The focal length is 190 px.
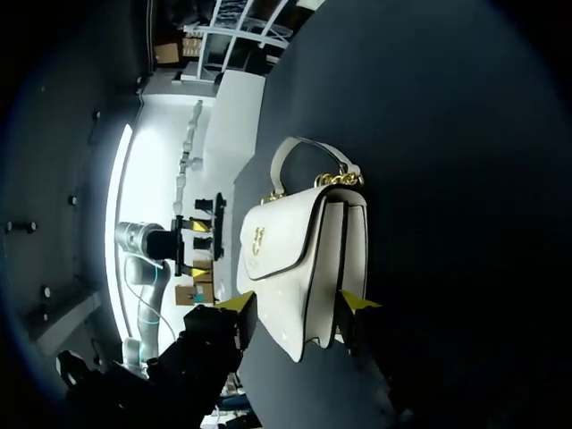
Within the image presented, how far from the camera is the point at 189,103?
2477 millimetres

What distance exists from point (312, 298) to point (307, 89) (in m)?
0.286

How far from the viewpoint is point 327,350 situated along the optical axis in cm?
16.6

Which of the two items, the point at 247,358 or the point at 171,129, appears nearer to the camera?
the point at 247,358

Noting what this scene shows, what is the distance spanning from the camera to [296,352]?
0.367 feet

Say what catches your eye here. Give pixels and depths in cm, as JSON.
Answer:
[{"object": "gold clasp", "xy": [256, 239], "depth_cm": 19.9}]

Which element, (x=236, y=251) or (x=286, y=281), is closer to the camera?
(x=286, y=281)

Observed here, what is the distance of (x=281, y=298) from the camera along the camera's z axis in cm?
14.2

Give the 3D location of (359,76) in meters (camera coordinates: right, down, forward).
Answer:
(0.066, -0.151, 0.145)

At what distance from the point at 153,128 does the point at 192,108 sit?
77.7cm

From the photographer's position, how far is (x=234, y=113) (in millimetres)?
454

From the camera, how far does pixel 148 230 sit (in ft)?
1.144

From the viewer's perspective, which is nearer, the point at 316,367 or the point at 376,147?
the point at 376,147

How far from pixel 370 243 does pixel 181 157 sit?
2.233 meters

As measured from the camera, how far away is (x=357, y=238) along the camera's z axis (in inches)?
5.36

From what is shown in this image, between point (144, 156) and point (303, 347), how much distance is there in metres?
3.376

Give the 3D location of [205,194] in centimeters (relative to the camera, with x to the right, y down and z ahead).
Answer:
(-140.0, -42.1, 266.0)

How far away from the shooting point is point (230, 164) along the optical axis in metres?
0.550
